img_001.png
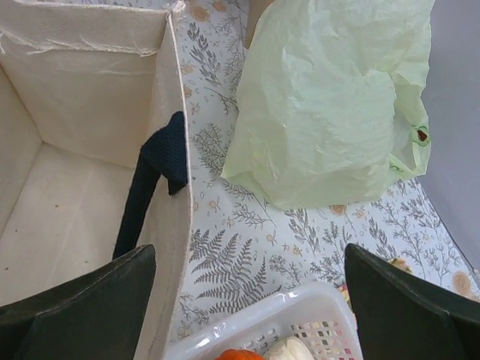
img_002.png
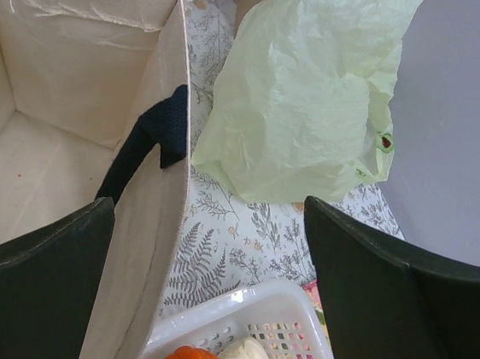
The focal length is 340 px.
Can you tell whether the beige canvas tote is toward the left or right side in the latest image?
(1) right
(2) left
(2) left
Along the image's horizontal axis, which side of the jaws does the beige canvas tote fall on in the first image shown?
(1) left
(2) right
(1) left
